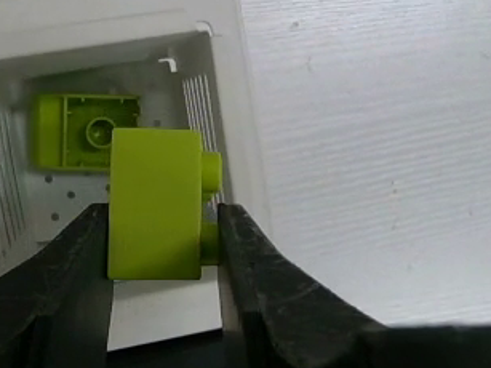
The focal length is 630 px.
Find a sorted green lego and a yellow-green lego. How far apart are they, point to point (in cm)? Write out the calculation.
Sorted green lego: at (72, 124), depth ≈ 26.2 cm
Yellow-green lego: at (163, 175), depth ≈ 13.1 cm
Gap across the image ≈ 4.6 cm
Depth gap = 26.2 - 13.1 = 13.1 cm
Distance = sqrt(gap across the image^2 + depth gap^2) = sqrt(4.6^2 + 13.1^2) = 13.9 cm
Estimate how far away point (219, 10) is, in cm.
18.1
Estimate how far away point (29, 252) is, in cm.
25.6
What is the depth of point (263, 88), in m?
0.32
